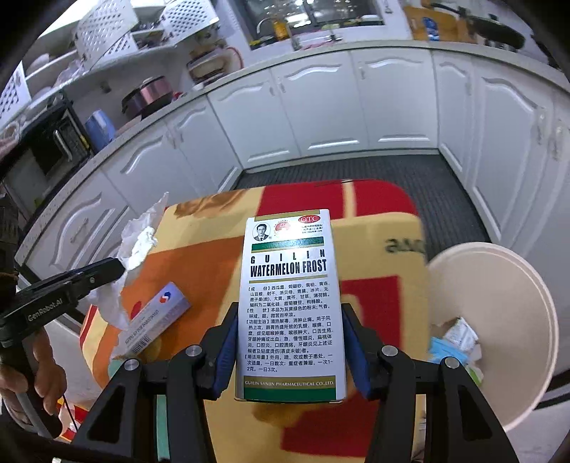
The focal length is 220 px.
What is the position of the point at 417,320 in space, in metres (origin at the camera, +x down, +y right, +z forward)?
(0.056, 0.109, 0.155)

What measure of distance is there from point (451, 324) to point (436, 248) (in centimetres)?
47.4

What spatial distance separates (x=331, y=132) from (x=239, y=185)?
0.736 metres

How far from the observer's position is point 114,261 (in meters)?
0.151

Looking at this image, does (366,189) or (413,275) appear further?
(366,189)

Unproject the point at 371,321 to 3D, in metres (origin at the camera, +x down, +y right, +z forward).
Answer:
(0.057, 0.071, 0.168)

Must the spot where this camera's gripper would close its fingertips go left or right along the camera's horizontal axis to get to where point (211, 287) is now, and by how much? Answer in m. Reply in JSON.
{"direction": "left", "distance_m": 0.091}

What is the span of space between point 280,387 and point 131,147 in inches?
40.33

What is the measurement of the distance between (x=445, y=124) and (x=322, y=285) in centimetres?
132.8

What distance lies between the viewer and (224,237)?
303 mm

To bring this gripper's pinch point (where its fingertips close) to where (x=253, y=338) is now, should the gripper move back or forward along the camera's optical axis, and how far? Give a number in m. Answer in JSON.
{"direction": "back", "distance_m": 0.034}

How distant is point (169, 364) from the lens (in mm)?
66

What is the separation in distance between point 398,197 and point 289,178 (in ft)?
3.869

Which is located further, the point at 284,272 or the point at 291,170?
the point at 291,170

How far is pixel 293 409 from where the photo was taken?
14.0 cm

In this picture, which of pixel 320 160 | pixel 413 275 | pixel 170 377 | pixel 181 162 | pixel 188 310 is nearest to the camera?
pixel 170 377

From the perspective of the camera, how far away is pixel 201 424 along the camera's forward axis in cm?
4.5

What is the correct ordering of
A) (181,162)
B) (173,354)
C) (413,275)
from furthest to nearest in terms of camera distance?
(181,162) > (173,354) > (413,275)

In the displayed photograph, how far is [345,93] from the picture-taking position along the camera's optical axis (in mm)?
956

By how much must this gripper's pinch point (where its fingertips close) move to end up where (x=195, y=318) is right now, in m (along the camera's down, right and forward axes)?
(0.038, -0.106, 0.099)

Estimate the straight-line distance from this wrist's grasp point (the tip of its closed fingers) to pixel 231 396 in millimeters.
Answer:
107

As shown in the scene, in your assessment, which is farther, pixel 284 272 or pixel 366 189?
pixel 366 189

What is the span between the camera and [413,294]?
0.557 feet

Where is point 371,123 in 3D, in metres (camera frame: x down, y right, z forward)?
(-0.766, 0.502, 1.067)

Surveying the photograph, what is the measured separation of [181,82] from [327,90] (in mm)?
1218

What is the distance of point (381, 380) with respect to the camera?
6.3cm

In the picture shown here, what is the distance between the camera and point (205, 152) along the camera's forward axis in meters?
1.150
